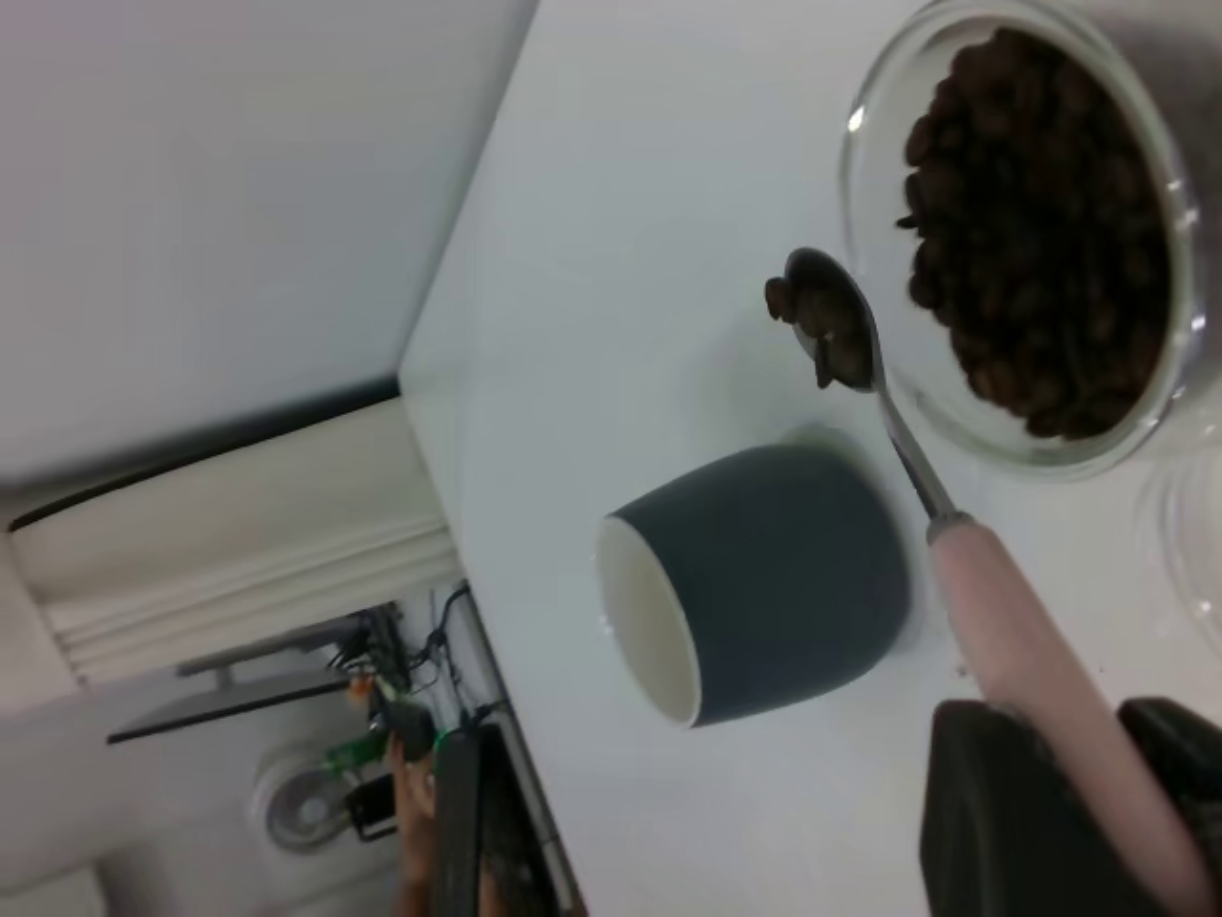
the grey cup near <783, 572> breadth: 110 mm.
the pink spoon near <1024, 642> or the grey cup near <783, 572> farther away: The grey cup.
